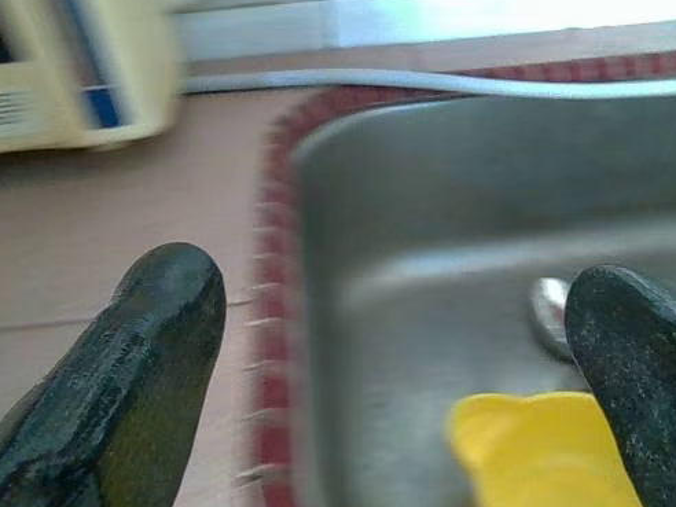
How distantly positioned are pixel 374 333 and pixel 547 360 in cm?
11.9

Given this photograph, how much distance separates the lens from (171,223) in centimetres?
26.7

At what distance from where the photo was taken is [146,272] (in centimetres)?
8.8

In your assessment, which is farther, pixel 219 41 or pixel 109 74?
pixel 219 41

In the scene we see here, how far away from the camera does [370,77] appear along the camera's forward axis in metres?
0.36

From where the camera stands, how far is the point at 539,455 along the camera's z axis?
0.28m

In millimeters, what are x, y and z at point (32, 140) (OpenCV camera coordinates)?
(-148, -55, 274)

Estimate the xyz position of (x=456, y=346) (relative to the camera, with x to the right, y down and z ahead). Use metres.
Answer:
(0.081, 0.064, 0.377)

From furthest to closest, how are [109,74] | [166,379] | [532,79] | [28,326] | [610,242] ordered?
[610,242] → [532,79] → [109,74] → [28,326] → [166,379]

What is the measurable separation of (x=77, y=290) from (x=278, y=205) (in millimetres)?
96

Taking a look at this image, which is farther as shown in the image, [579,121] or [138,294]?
[579,121]

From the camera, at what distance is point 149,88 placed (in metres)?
0.28

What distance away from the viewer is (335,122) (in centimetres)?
35.3

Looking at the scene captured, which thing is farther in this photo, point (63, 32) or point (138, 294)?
point (63, 32)

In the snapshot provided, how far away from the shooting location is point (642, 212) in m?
0.42

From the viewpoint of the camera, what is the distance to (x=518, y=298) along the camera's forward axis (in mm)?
407

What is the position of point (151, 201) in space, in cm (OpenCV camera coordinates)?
(-9.4, -2.6, 28.3)

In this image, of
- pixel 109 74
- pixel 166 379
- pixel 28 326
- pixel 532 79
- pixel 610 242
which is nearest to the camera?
pixel 166 379

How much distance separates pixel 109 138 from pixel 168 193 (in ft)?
0.13

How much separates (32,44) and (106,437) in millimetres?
243

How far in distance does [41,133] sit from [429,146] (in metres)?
0.23

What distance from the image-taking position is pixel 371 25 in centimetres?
41.7

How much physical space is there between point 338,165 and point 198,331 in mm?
283
